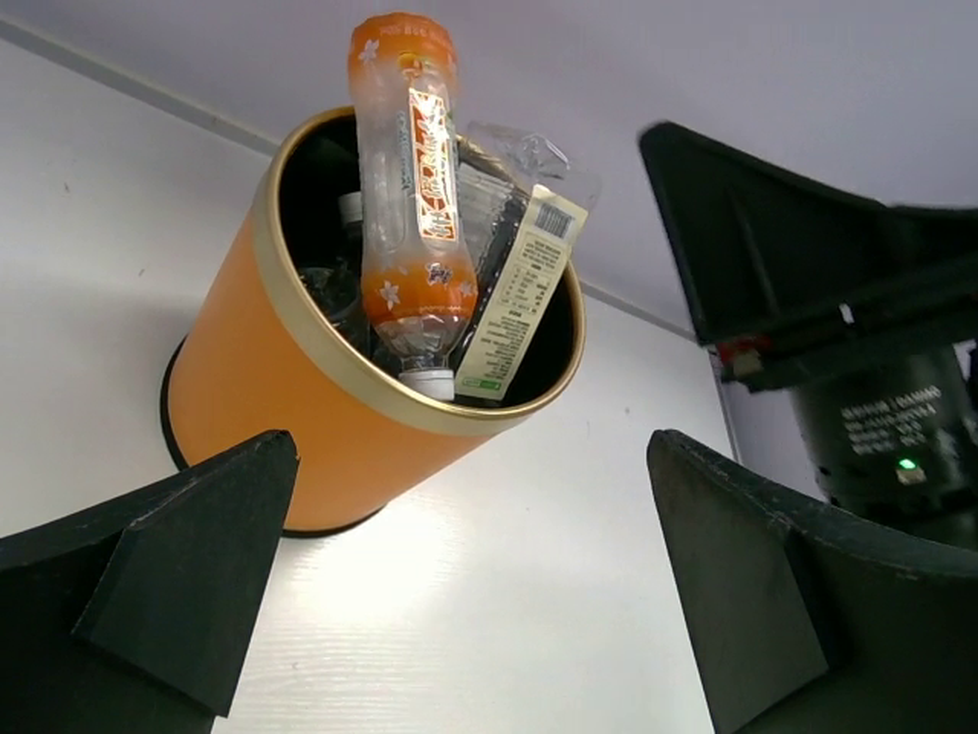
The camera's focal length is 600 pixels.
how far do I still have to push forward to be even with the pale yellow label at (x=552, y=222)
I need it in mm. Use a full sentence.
The forward distance from the fingertips along the approach axis to the pale yellow label at (x=552, y=222) is 221 millimetres.
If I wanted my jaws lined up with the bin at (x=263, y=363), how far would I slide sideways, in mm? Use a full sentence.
Measured sideways from the fingers, the position of the bin at (x=263, y=363) is 122 millimetres to the left.
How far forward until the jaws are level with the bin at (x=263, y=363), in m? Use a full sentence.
The axial distance from the jaws to the bin at (x=263, y=363) is 0.133 metres.
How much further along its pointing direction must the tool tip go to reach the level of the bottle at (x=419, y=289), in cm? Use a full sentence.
Moving straight along its axis, the tool tip reaches the level of the bottle at (x=419, y=289) after 14.7 centimetres.
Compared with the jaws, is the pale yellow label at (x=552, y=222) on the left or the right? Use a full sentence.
The pale yellow label at (x=552, y=222) lies to the gripper's right.
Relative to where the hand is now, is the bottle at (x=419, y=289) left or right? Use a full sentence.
With the gripper as reference, the bottle at (x=419, y=289) sits to the left.
